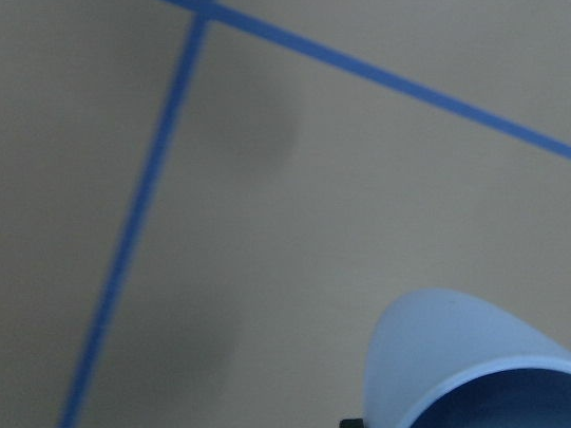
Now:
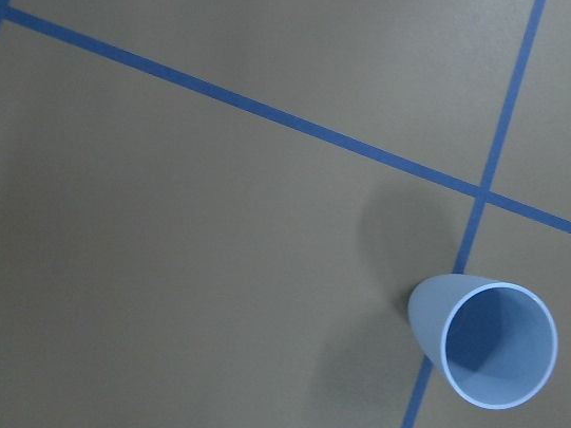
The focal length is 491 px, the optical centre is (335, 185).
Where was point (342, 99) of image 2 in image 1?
[534, 99]
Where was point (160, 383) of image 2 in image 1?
[360, 390]
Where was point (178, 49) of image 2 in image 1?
[380, 49]
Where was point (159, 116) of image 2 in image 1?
[360, 128]
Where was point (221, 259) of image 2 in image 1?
[416, 270]
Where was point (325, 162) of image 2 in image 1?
[514, 165]
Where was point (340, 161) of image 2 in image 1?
[527, 163]
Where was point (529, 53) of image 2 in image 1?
out of view
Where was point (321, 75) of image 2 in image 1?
[517, 73]
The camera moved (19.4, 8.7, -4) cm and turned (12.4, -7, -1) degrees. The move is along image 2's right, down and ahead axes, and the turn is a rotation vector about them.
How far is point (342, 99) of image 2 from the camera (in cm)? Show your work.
Same point in image 1: (534, 99)
Lens distortion: small
With the camera's turn undone = (534, 99) rotated by (-12.4, 7, 1) degrees = (605, 209)
Shift in x = 605 - 342 = 263 px
Pixels from centre = 605 - 335 = 270 px
Depth = (focal length · move right - pixels from centre · move ahead) / shift = (491 · 19.4 - 270 · (-4)) / 263 = (9525.4 - (-1080)) / 263 = 10605.4 / 263 = 40.3 cm
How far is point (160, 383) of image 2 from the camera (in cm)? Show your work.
Same point in image 1: (360, 390)
Lens distortion: small
With the camera's turn undone = (360, 390) rotated by (-12.4, 7, 1) degrees = (423, 535)
Shift in x = 423 - 160 = 263 px
Pixels from centre = 423 - 335 = 88 px
Depth = (focal length · move right - pixels from centre · move ahead) / shift = (491 · 19.4 - 88 · (-4)) / 263 = (9525.4 - (-352)) / 263 = 9877.4 / 263 = 37.6 cm
